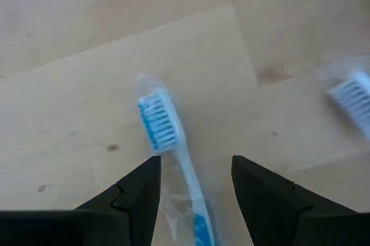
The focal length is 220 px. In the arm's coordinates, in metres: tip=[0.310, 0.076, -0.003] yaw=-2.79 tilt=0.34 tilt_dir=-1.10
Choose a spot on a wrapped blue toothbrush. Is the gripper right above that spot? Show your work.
Wrapped blue toothbrush: at (184, 158)
Where the gripper would land: (194, 160)
Gap right in the picture ≈ -0.005 m
Gap up in the picture ≈ 0.002 m
Picture right, in the arm's axes = (cos(yaw), sin(yaw)) = (cos(-2.79), sin(-2.79)) = (-0.939, -0.344)
Picture up, in the arm's axes = (-sin(yaw), cos(yaw)) = (0.344, -0.939)
Move = gap right · picture right + gap up · picture up = -0.005 · (-0.939, -0.344) + 0.002 · (0.344, -0.939) = (0.005, 0.000) m
New position = tip + move = (0.310, 0.076) + (0.005, 0.000) = (0.315, 0.076) m
Distance to move = √(0.005² + 0.000²) = 0.005 m
Lined up (within 0.02 m)? 0.005 < 0.02, so yes
